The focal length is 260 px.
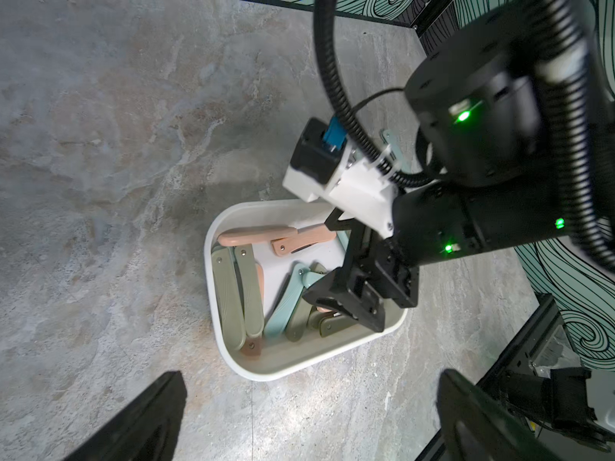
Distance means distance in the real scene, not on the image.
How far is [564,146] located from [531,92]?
0.029 meters

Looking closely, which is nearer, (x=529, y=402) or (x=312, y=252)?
(x=312, y=252)

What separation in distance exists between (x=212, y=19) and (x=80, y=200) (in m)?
0.315

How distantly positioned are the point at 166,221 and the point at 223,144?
0.122 metres

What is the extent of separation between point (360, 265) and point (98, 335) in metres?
0.246

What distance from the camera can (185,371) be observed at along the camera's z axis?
0.260 metres

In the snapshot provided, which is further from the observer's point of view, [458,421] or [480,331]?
[480,331]

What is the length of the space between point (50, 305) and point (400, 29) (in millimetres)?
819

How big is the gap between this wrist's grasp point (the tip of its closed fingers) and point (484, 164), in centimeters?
13.8

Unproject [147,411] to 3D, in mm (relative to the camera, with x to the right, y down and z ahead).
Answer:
(-46, 49, 73)

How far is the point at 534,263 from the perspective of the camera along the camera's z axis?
0.639 m

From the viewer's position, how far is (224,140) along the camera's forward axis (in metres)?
0.350

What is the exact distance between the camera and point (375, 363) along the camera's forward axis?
1.183ft

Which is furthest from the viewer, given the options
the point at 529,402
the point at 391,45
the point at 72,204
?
the point at 391,45

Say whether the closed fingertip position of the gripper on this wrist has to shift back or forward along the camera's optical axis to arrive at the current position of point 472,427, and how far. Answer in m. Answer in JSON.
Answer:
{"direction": "back", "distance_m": 0.021}

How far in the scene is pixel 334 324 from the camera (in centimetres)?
32.0

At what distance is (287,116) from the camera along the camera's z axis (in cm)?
41.1

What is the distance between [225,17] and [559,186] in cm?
47.6

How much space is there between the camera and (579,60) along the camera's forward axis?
4.14 inches

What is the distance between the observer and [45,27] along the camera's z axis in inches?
11.39

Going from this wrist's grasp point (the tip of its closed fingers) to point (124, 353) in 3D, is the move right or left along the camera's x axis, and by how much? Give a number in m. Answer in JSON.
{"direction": "left", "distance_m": 0.173}

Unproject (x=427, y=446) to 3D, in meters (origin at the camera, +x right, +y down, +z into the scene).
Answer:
(0.172, 0.288, 0.362)

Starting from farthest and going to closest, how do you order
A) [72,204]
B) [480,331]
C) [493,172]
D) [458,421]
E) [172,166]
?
[480,331]
[172,166]
[72,204]
[493,172]
[458,421]

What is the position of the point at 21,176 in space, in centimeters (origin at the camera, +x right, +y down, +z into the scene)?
(-27.0, -4.8, 24.5)

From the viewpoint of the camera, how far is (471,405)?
0.242 feet

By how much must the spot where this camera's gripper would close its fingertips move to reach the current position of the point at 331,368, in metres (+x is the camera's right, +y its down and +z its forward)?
(0.030, 0.115, 0.235)

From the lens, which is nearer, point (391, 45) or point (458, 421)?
point (458, 421)
